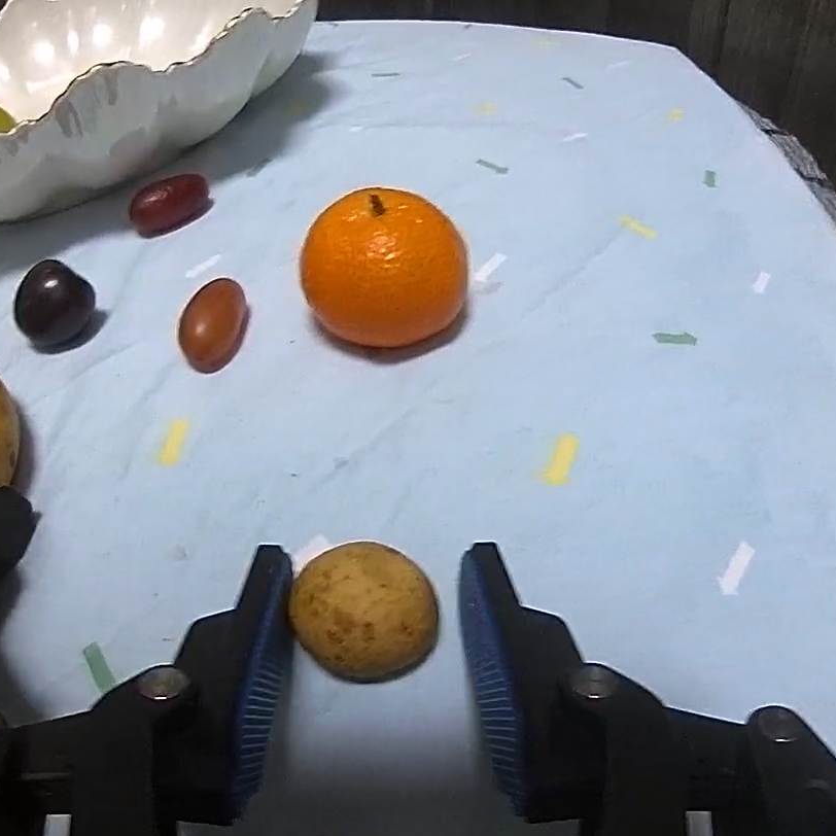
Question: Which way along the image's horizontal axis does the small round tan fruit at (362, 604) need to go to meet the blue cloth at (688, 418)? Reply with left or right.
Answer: right

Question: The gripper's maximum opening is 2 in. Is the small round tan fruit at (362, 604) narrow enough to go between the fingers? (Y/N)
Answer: Y

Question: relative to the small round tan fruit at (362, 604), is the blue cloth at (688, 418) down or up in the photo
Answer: up

